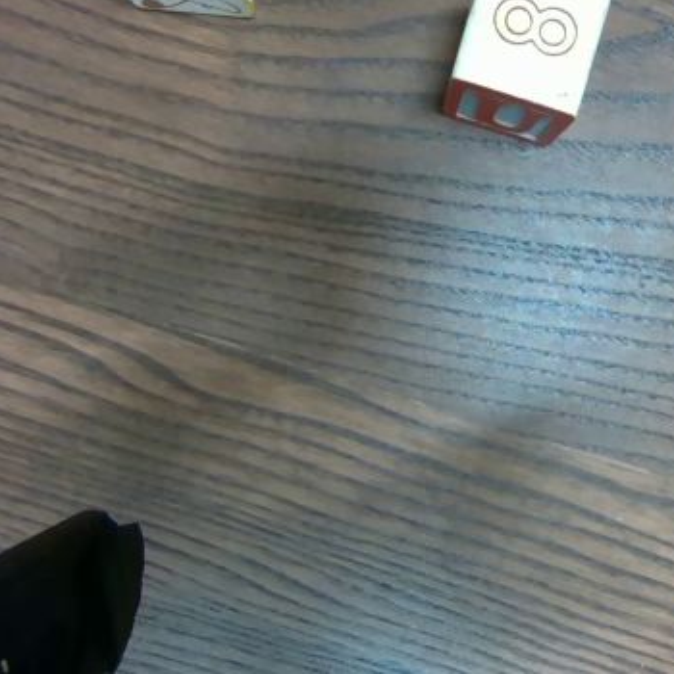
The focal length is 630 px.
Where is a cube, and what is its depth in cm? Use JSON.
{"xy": [534, 25], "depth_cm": 13.9}
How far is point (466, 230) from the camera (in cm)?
17.1
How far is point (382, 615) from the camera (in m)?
0.174
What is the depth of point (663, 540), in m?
0.177
